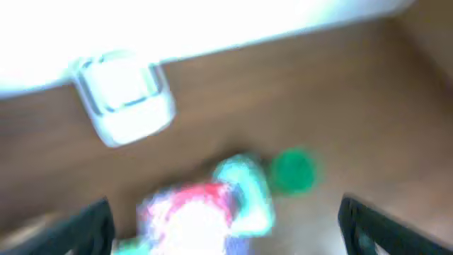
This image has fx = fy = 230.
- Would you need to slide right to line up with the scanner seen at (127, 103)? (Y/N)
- N
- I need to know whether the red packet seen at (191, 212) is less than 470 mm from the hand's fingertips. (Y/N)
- Y
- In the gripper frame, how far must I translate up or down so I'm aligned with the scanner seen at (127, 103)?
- 0.05 m down
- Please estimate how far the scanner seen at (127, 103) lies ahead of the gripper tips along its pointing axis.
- 0.25 m
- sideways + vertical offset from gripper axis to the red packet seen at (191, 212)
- 0.05 m left; 0.16 m down
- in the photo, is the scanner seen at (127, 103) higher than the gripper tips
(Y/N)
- Y
